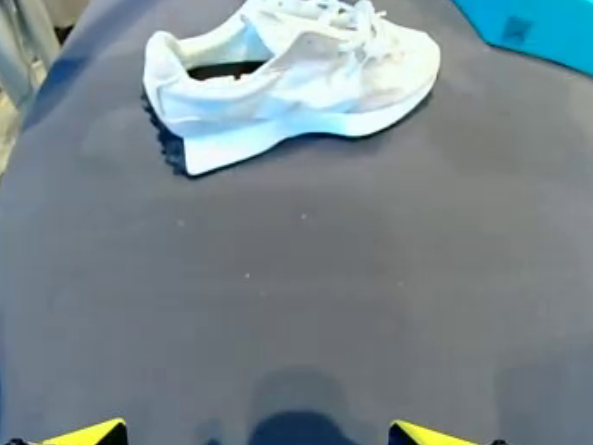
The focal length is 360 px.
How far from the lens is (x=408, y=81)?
0.309m

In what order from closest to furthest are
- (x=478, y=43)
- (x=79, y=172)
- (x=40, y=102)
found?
1. (x=79, y=172)
2. (x=40, y=102)
3. (x=478, y=43)

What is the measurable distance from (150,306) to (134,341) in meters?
0.030

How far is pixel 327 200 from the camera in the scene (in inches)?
11.85

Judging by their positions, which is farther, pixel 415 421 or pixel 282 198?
pixel 282 198

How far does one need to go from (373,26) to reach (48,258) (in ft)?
1.187

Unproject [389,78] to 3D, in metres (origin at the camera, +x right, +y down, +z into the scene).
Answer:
(0.084, -0.132, 0.301)

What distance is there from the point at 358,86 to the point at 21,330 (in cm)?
36.9

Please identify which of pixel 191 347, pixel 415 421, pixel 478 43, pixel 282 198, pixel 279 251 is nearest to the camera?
pixel 415 421

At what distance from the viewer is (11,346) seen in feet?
0.793

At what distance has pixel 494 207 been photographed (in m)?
0.299

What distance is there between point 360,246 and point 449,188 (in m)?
0.107

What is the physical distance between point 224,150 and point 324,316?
6.35 inches

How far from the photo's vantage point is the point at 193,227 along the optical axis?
11.48 inches

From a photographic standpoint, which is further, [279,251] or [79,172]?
[79,172]

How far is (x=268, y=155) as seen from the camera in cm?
32.4

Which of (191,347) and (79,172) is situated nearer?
(191,347)

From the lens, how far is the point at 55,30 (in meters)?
1.846

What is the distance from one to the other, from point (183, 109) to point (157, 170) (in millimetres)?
87

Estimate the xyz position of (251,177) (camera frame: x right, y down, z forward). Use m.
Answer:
(-0.038, -0.039, 0.313)

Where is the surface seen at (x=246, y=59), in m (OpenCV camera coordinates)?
(-0.041, -0.151, 0.306)

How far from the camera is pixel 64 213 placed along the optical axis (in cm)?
30.5

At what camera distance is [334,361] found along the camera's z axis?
24.0cm
